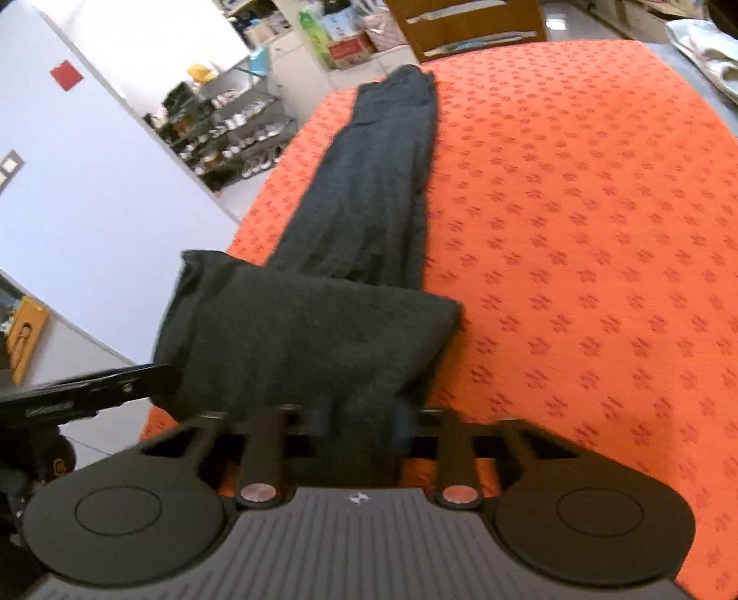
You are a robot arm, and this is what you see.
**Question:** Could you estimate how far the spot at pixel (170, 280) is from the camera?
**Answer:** 132.1 cm.

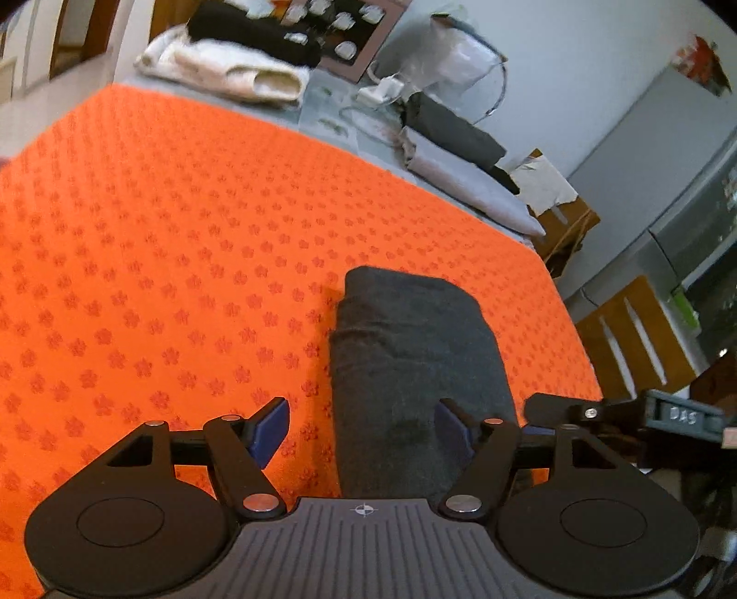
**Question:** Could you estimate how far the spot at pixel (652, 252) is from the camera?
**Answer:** 91.7 cm.

